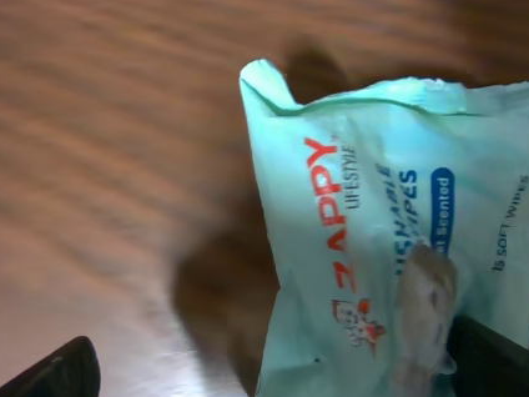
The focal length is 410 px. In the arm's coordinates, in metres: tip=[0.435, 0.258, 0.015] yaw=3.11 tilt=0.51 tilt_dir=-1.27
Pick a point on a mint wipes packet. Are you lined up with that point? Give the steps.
Mint wipes packet: pixel (404, 231)
Where the gripper would land: (268, 355)
Error right in the picture ≈ 0.032 m
Error up in the picture ≈ 0.031 m
Picture right, in the arm's axes = (cos(yaw), sin(yaw)) = (cos(3.11), sin(3.11)) = (-1.000, 0.032)
Picture up, in the arm's axes = (-sin(yaw), cos(yaw)) = (-0.032, -1.000)
Move = error right × picture right + error up × picture up = 0.032 × (-1.000, 0.032) + 0.031 × (-0.032, -1.000) = (-0.033, -0.030) m
Goal = tip + move = (0.435, 0.258) + (-0.033, -0.030) = (0.402, 0.228) m
Length of the move = √((-0.033)² + (-0.030)²) = 0.045 m
Lined up (within 0.02 m)? 0.045 ≥ 0.02, so no
